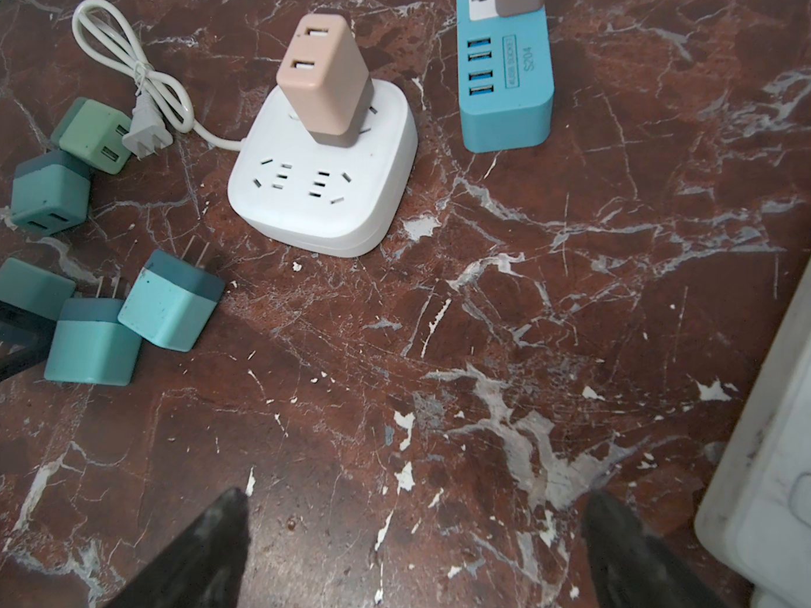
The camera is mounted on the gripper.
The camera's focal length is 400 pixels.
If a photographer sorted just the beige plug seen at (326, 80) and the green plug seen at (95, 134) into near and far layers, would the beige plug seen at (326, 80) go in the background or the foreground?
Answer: the foreground
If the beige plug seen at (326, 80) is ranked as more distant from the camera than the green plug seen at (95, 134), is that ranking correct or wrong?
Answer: wrong
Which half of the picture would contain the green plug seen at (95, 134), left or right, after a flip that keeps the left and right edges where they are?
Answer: left
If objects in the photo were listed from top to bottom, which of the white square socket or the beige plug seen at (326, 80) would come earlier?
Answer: the beige plug
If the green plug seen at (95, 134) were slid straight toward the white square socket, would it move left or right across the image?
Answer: right
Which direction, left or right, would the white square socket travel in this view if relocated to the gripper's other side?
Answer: right
